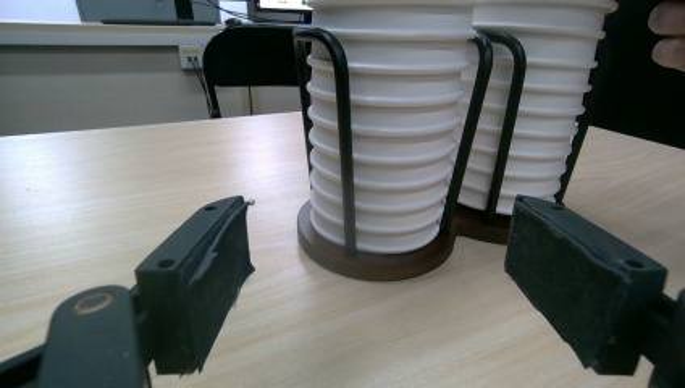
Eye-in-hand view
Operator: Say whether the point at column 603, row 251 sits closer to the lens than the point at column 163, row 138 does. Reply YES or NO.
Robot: YES
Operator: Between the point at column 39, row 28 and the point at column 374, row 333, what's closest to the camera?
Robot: the point at column 374, row 333
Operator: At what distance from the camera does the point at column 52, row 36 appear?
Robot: around 117.3 cm
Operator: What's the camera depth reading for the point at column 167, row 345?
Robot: around 6.9 cm
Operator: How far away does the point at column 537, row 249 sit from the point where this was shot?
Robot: around 8.4 cm
